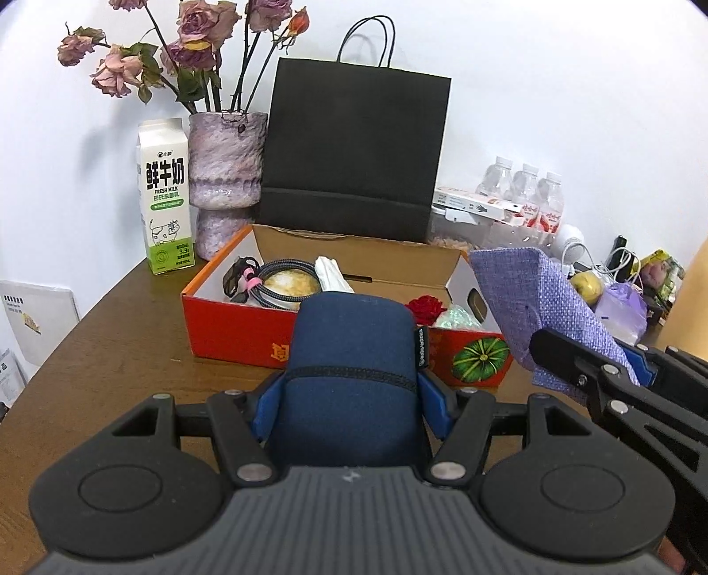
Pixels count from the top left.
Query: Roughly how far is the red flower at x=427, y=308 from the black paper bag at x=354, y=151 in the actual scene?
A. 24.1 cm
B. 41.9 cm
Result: A
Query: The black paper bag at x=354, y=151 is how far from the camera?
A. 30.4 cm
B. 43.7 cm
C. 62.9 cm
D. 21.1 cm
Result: B
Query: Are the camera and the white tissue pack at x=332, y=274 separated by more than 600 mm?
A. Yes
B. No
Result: B
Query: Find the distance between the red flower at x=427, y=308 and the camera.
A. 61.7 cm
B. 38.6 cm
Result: B
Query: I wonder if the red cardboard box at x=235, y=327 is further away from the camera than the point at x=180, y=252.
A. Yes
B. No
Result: B
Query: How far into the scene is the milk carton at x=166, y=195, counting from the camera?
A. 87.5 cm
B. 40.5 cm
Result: B
